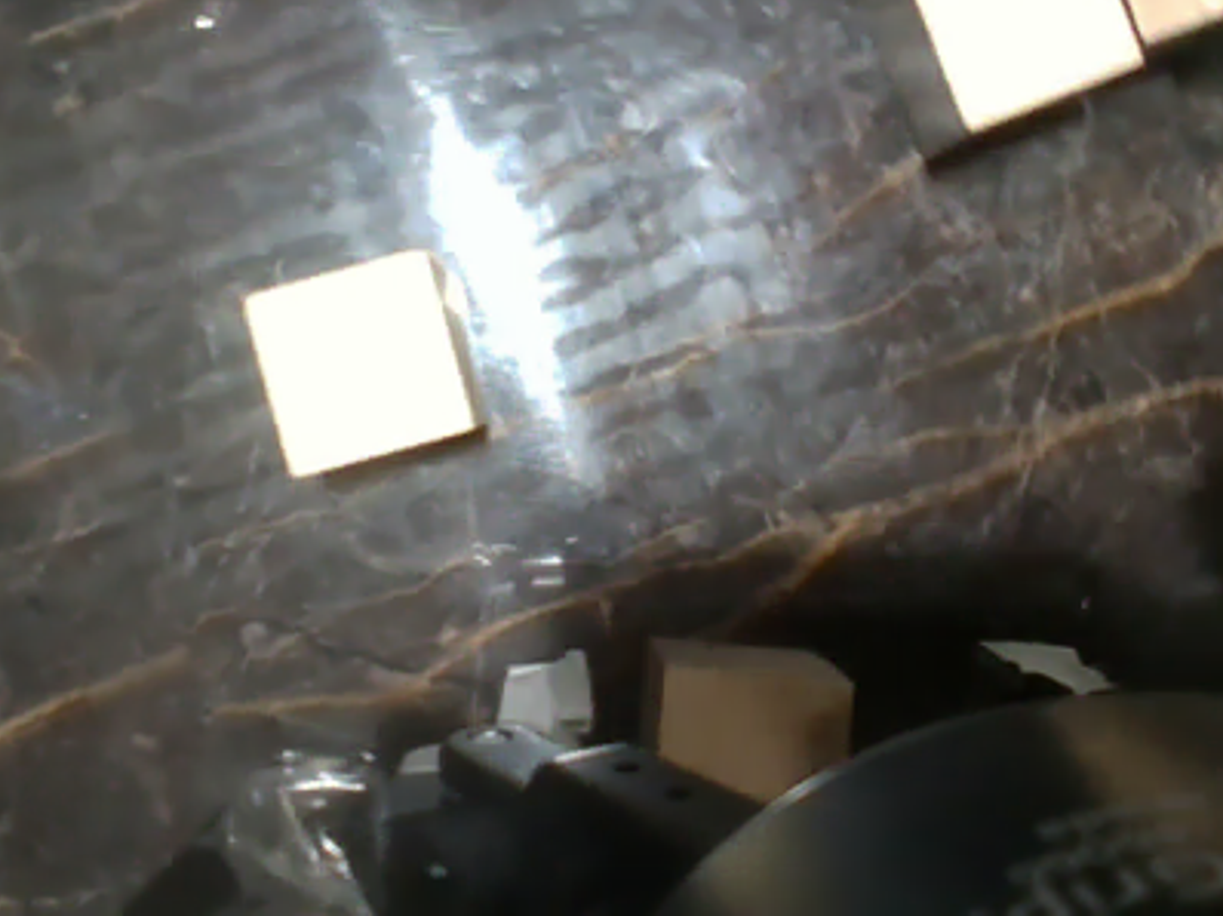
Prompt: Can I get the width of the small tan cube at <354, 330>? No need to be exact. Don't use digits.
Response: thirty-two millimetres

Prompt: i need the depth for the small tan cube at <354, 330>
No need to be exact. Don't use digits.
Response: two hundred seventeen millimetres

